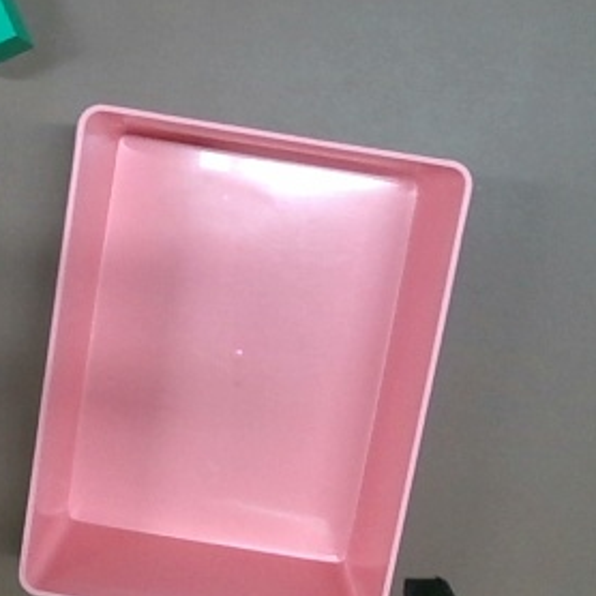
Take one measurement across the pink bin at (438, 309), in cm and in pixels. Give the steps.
Actual size ≈ 24.6 cm
Edges: (50, 347), (426, 409)
Size in pixels = √((426 − 50)² + (409 − 347)²) = 381 px
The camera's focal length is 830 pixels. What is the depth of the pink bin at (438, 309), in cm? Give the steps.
Distance from the camera = focal length × actual size / size in pixels = 830 × 24.6 / 381 = 53.6 cm
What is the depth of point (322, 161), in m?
0.590
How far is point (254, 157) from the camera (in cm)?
59.9
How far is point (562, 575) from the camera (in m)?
0.636
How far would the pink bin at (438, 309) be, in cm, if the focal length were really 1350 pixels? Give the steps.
Distance from the camera = focal length × actual size / size in pixels = 1350 × 24.6 / 381 = 87.2 cm
